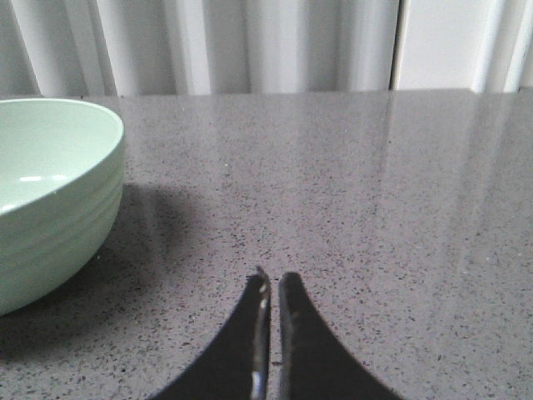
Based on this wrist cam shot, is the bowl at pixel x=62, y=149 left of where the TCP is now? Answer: yes
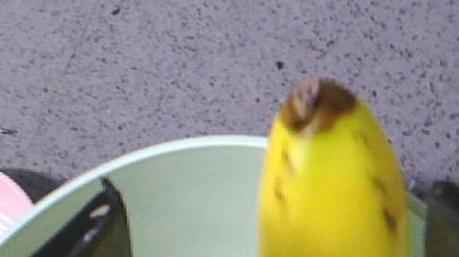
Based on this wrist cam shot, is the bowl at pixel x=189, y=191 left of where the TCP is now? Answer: yes
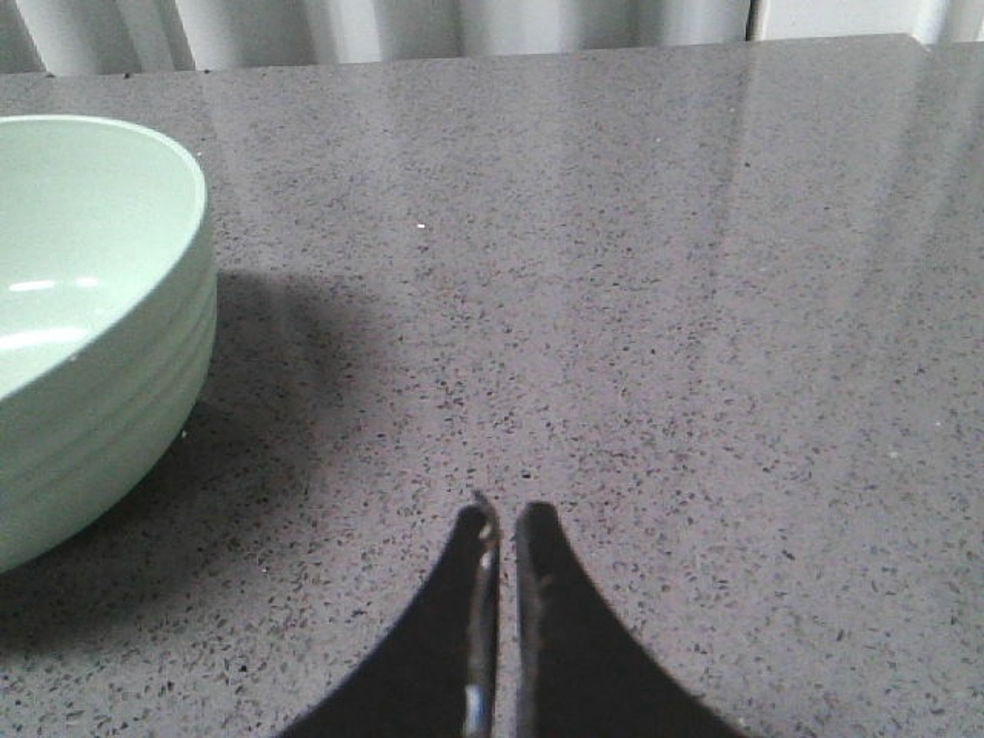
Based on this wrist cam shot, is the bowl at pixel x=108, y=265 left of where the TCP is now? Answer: yes
